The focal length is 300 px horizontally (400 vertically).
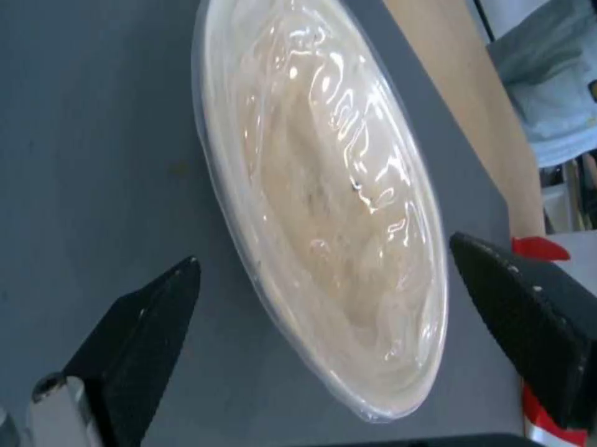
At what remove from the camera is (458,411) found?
0.337 m

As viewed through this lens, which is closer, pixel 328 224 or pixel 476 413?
pixel 328 224

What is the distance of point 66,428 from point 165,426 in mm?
88

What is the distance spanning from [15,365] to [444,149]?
17.43 inches

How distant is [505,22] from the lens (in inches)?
103.79

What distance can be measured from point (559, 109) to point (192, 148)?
1.239 meters

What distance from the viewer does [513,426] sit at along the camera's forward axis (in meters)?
0.435

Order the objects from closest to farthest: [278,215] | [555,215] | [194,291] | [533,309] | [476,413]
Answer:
[533,309] < [194,291] < [278,215] < [476,413] < [555,215]

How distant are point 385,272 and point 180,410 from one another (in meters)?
0.147

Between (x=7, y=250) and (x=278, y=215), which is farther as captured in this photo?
(x=278, y=215)

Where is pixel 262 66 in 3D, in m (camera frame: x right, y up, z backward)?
(-0.017, 0.057, -0.145)

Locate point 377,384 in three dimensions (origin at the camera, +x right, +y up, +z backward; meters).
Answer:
(0.043, -0.065, -0.163)

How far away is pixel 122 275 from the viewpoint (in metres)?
0.136

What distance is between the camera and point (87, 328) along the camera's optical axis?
12.5cm

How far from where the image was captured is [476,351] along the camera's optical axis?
0.390 metres

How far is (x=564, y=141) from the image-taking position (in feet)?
3.298

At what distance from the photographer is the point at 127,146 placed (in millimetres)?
145

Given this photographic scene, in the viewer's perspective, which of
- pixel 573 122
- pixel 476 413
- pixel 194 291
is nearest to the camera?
pixel 194 291

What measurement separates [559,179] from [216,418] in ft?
6.311

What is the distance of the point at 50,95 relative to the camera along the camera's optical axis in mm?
128

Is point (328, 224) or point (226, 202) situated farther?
point (328, 224)

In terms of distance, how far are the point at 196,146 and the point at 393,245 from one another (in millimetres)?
143

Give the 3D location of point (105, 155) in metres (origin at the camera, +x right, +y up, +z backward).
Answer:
(-0.089, 0.024, -0.138)
